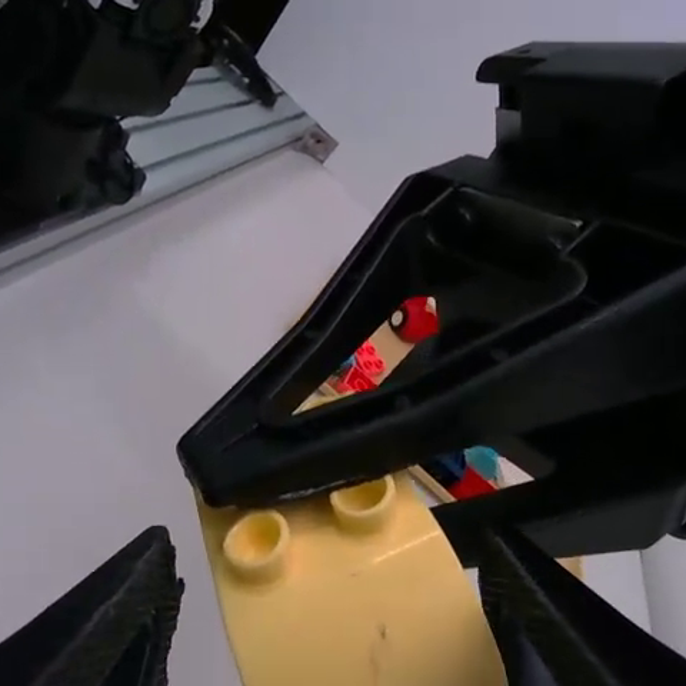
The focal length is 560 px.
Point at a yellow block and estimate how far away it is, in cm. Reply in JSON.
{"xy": [346, 589], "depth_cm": 7.2}
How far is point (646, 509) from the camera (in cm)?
10.0
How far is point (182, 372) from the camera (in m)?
0.410
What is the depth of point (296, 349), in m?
0.097
